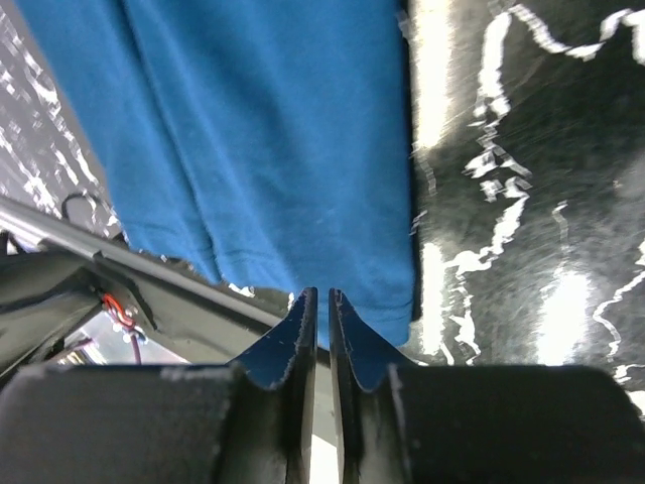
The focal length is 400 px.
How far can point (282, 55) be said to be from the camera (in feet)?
0.445

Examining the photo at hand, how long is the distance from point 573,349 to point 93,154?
305 mm

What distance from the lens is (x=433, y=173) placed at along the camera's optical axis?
0.449ft

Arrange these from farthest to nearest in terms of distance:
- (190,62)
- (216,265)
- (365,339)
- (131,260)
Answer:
1. (131,260)
2. (216,265)
3. (190,62)
4. (365,339)

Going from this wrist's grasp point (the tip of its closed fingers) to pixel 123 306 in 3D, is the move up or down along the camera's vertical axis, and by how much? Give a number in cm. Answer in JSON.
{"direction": "down", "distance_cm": 4.6}

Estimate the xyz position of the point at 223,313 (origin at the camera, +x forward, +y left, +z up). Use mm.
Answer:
(317, 83, -54)

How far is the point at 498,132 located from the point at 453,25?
0.033 m

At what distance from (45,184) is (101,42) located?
0.806 ft

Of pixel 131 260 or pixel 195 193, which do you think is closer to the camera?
pixel 195 193

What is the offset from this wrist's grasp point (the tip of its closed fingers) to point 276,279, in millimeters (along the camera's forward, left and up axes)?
(69, 26, 1)

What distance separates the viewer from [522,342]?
6.28 inches

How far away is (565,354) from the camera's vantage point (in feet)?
0.496

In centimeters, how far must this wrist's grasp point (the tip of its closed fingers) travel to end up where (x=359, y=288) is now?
4.0

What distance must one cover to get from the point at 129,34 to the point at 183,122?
0.041 m

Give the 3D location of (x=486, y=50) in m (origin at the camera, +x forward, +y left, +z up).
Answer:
(0.106, -0.043, 0.053)

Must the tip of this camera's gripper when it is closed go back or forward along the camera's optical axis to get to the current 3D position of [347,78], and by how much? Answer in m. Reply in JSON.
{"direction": "back", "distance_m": 0.021}

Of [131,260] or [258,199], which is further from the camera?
[131,260]

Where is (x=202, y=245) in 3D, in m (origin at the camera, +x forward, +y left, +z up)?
(0.236, 0.074, 0.000)

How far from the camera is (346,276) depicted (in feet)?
0.613

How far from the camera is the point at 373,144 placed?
0.454 feet

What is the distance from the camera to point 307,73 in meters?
0.135

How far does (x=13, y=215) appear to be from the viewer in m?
0.498

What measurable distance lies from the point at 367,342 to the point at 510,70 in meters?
0.082

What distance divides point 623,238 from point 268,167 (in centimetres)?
12.9

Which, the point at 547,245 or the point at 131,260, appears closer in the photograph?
the point at 547,245

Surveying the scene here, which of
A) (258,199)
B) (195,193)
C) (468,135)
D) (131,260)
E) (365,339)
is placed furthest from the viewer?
(131,260)

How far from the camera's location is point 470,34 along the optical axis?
106 millimetres
